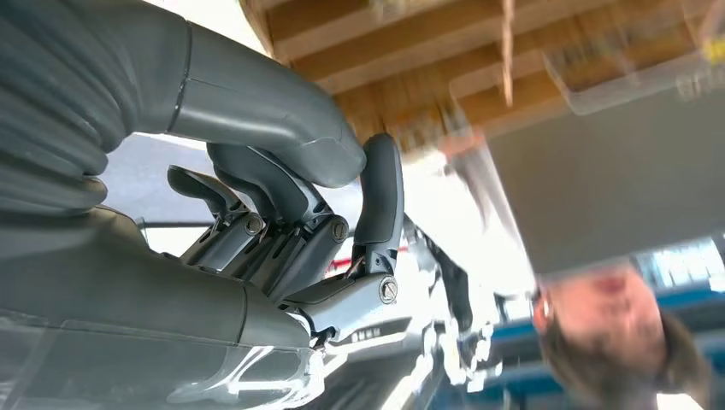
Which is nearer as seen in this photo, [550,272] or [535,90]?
[535,90]

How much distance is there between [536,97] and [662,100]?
18.4 cm

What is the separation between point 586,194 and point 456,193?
0.989ft

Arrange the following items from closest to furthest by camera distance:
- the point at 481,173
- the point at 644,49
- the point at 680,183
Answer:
1. the point at 644,49
2. the point at 680,183
3. the point at 481,173

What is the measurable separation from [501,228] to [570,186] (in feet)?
0.995

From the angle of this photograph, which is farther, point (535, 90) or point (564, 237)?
point (564, 237)

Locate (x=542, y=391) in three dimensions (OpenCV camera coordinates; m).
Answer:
(1.665, 1.675, 3.359)

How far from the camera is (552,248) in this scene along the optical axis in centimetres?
29.6

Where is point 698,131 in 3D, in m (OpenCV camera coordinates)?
(0.260, -0.060, 0.281)

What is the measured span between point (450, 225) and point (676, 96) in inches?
13.97

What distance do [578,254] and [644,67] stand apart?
0.163 m

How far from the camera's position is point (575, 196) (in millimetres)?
302

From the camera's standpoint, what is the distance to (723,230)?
0.255 meters

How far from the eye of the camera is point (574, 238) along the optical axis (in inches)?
11.47

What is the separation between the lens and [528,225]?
309 millimetres

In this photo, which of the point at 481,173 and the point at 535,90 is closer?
the point at 535,90

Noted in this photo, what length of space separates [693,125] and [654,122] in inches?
0.97

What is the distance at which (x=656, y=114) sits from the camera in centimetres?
29.7

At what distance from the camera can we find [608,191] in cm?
29.3

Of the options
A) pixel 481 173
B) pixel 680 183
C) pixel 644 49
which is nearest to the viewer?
pixel 644 49

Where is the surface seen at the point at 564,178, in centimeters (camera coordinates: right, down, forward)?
(17.2, -2.6, 31.0)

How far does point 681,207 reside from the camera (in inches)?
10.60

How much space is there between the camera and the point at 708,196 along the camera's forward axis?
265 mm
